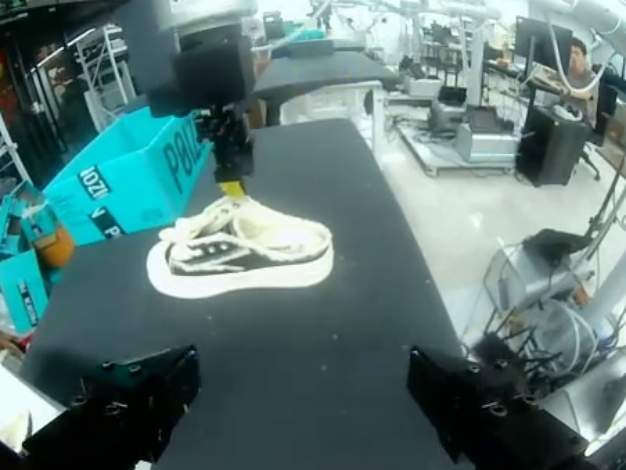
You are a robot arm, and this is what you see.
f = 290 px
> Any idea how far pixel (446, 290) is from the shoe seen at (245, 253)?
1.079m.
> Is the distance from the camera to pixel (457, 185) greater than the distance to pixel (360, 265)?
Yes.
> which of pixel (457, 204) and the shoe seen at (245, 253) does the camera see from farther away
Pixel (457, 204).
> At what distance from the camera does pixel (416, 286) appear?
0.347m.
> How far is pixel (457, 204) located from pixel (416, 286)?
1.459m.
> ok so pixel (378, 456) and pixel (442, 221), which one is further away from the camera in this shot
Pixel (442, 221).
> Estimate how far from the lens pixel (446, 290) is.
1.163m.
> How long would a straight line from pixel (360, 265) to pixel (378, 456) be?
0.238m.
